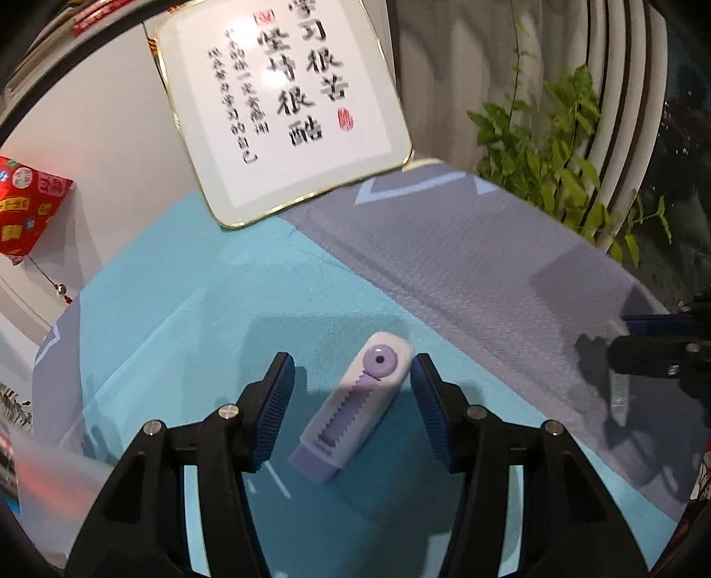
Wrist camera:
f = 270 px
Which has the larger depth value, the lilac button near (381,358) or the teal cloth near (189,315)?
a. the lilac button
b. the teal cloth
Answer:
b.
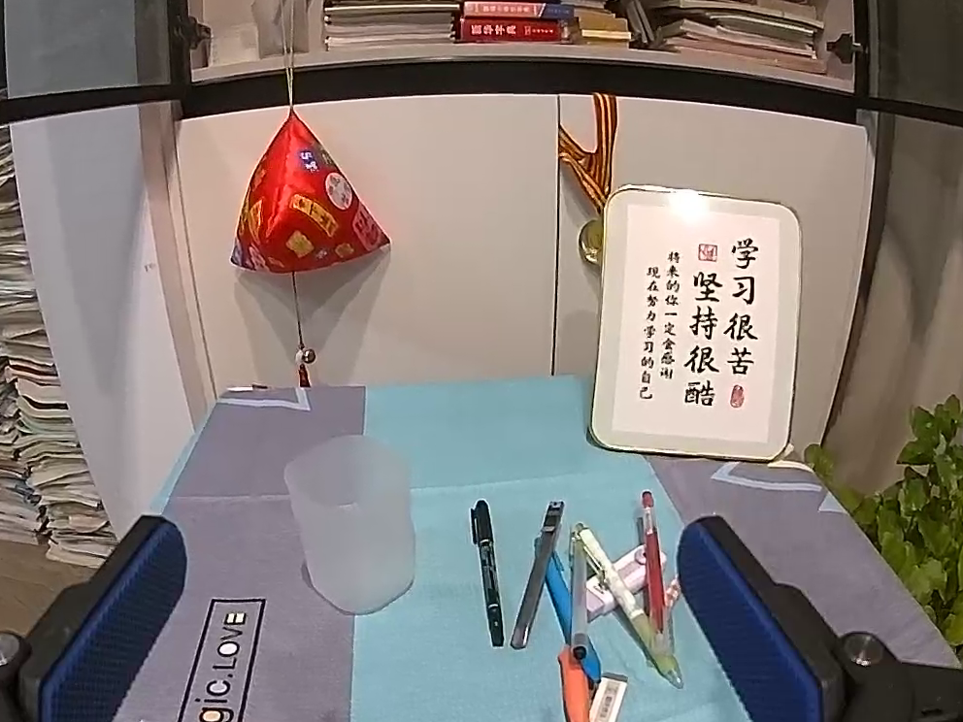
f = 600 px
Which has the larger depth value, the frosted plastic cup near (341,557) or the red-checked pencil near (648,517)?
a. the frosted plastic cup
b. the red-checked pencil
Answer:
b.
